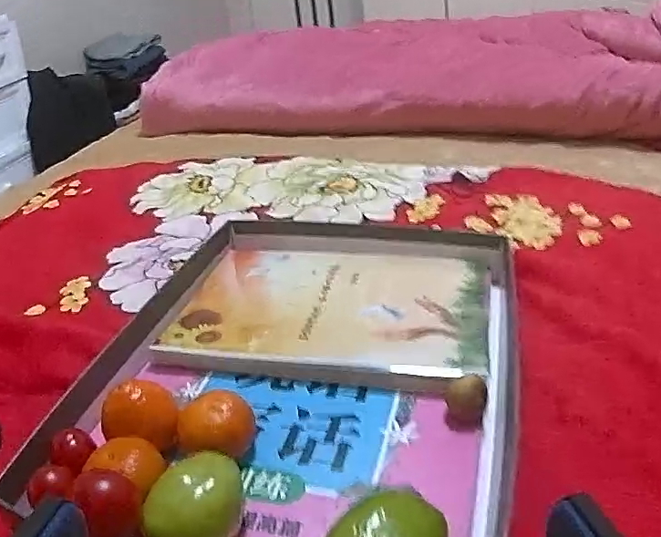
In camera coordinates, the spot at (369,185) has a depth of 554 millimeters.
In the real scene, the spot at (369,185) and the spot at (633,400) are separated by 347 millimeters, point to point.
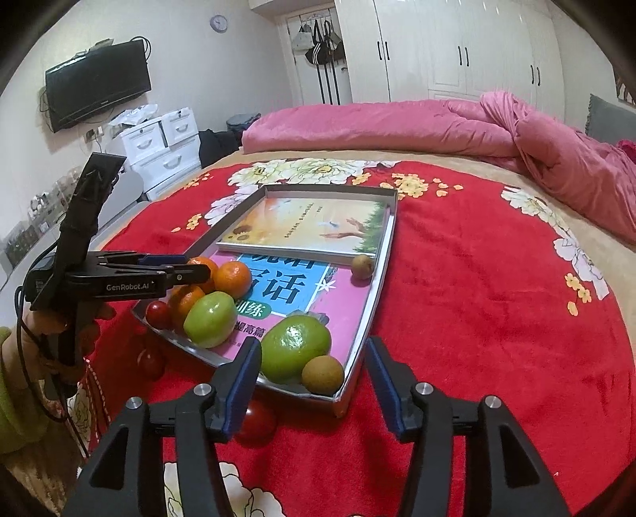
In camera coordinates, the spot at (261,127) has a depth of 751 millimeters.
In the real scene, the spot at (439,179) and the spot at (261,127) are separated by 682 millimeters, point to point.
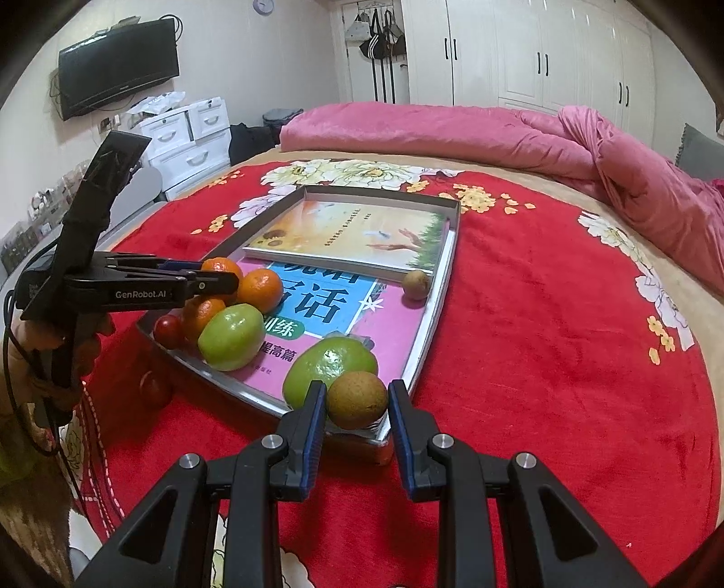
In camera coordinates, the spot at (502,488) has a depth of 62 millimeters.
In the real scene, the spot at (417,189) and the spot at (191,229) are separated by 351 millimeters, point to point.
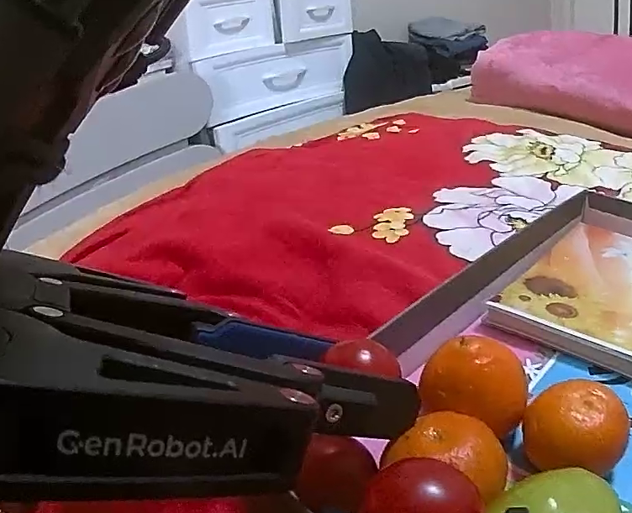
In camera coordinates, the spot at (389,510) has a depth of 112 millimeters.
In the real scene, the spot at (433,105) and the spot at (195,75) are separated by 702 millimeters, point to point.
